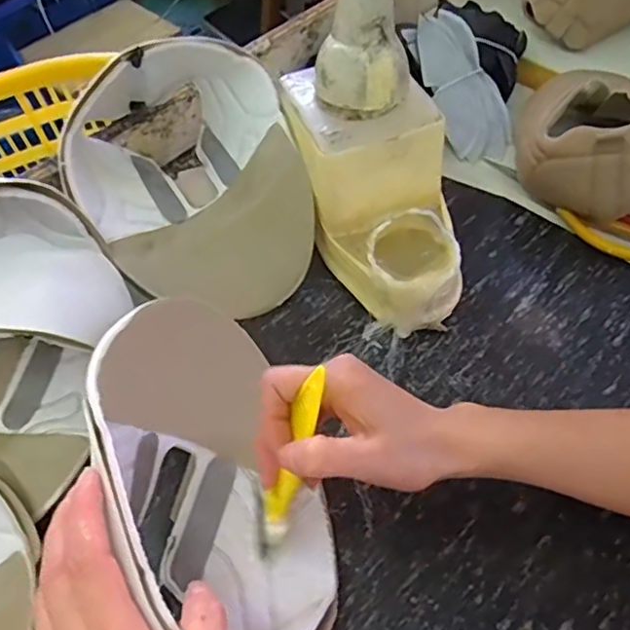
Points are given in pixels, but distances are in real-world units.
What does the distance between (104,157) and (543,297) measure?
376 millimetres

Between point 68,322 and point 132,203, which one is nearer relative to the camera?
point 68,322

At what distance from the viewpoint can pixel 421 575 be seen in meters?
0.363

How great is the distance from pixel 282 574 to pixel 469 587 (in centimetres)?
11.3

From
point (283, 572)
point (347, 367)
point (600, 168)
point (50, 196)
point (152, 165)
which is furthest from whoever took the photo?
point (152, 165)

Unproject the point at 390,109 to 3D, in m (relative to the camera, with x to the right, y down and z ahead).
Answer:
(0.056, -0.152, 0.437)

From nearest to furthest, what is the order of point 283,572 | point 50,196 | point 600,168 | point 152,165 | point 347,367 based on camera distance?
1. point 347,367
2. point 283,572
3. point 50,196
4. point 600,168
5. point 152,165

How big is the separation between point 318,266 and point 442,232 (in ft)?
0.363

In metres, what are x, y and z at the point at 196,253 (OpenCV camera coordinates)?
(-0.095, -0.050, 0.484)

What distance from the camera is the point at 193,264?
48.1 cm

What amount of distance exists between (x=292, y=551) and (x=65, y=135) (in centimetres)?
33.1

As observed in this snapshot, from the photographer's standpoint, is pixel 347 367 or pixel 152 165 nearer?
pixel 347 367

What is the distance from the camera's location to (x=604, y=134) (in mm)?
439

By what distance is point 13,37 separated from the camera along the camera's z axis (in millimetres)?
1245

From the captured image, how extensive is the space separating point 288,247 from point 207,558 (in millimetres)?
243

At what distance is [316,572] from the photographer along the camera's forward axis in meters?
0.355

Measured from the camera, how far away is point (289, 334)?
0.474 meters

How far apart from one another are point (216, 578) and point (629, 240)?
1.431 ft

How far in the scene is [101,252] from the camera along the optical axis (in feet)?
1.466

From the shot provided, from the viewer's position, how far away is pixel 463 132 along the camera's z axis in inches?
23.72

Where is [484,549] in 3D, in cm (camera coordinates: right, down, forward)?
(10.6, 14.6, 36.9)

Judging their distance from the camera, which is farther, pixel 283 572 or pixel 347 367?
pixel 283 572

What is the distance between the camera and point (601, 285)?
483 mm
